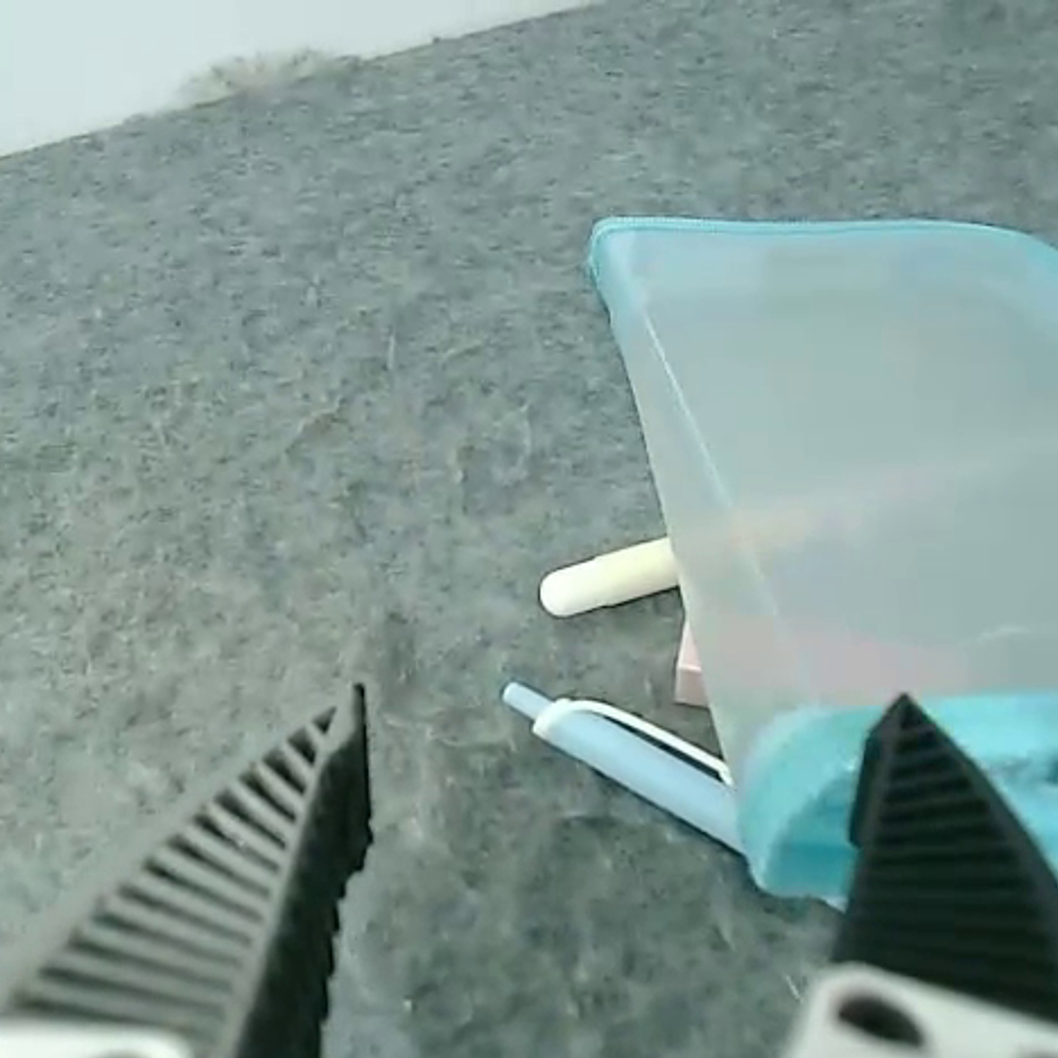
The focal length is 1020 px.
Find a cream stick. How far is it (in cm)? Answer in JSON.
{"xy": [611, 582], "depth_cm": 22.9}
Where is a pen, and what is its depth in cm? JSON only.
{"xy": [654, 760], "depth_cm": 20.2}
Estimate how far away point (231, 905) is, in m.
0.089
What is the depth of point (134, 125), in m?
0.370
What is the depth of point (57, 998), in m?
0.078
